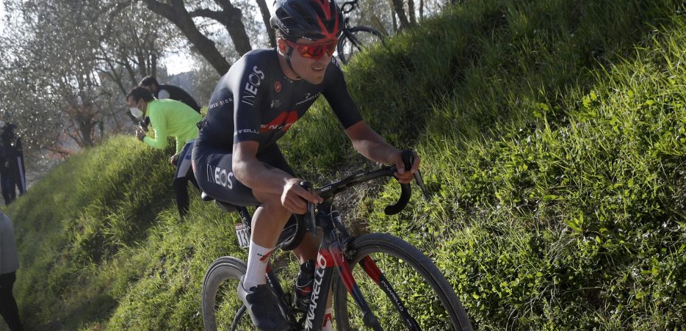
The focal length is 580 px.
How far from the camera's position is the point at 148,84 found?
27.6 feet

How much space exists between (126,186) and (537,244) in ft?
23.7

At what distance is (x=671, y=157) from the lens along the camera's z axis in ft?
10.2

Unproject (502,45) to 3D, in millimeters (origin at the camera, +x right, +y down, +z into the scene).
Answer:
(1416, -1066, 5128)

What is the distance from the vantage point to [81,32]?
12.1m

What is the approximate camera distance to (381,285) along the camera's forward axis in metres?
2.86

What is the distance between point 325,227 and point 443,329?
113 cm

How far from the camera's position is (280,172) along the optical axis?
2.68 metres

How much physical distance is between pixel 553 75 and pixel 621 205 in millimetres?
1422

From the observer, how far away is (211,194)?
3.34 meters

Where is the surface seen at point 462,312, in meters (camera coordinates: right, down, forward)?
(0.53, 0.65, 2.54)

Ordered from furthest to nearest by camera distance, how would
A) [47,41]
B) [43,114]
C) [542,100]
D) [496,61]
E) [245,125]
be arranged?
[43,114]
[47,41]
[496,61]
[542,100]
[245,125]

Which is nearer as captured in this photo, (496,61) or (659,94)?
(659,94)

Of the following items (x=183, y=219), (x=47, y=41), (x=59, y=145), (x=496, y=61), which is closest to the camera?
(x=496, y=61)

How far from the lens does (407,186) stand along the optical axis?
9.26ft

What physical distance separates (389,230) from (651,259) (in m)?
2.01

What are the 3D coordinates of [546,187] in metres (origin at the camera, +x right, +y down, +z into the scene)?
(1.28, 0.14, 3.63)

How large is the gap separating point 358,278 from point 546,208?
4.46 feet

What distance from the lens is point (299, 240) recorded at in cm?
286

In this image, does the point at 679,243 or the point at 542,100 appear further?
the point at 542,100

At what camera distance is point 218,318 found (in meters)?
4.70

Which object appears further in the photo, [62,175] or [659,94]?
[62,175]

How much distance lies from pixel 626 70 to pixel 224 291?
125 inches
